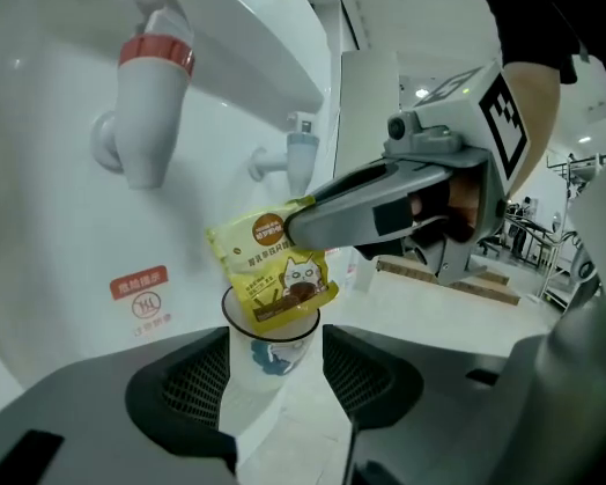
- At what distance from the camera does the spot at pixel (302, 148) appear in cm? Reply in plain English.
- Somewhere near 13 centimetres.
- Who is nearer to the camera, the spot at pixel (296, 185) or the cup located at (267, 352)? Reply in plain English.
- The cup located at (267, 352) is closer.
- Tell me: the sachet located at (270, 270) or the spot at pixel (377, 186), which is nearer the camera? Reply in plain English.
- The spot at pixel (377, 186) is closer to the camera.
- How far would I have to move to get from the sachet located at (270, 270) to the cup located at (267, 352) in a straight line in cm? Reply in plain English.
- I'd say 6 centimetres.
